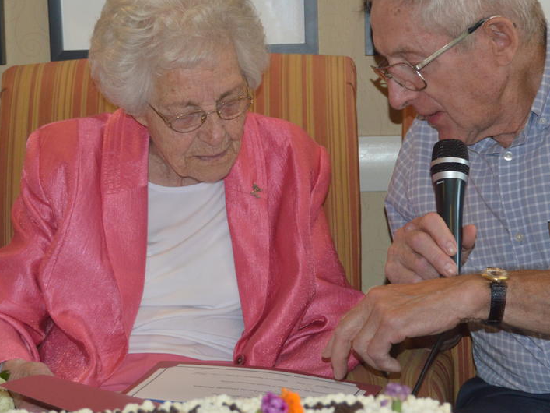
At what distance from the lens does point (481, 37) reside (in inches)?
61.3

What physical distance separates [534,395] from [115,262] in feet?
2.90

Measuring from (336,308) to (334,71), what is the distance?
631mm

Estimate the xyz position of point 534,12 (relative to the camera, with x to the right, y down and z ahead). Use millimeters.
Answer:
(486, -364, 1606)

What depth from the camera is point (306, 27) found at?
96.3 inches

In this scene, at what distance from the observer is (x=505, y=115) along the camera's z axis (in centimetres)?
163

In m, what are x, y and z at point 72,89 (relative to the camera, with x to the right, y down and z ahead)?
(-0.51, -0.29, 2.17)

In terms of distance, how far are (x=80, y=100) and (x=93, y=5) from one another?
0.44 meters

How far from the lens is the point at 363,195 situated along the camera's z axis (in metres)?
2.56

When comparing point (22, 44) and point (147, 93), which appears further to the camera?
point (22, 44)

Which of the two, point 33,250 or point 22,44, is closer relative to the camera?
point 33,250

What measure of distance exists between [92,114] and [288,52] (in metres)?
0.62

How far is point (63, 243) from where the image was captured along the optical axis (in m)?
1.80

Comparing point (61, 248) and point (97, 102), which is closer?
point (61, 248)

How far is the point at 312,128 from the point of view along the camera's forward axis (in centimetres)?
213

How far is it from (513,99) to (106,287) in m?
0.90

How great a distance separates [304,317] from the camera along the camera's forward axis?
6.08ft

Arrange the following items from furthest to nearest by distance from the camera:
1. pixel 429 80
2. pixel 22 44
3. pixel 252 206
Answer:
pixel 22 44 → pixel 252 206 → pixel 429 80

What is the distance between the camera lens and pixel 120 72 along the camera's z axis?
1.75 m

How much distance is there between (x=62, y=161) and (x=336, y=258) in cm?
63

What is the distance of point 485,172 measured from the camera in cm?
171

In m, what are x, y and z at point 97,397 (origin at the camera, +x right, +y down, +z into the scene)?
(-0.22, 0.24, 1.09)

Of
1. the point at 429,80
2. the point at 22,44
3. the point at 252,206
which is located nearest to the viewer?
the point at 429,80
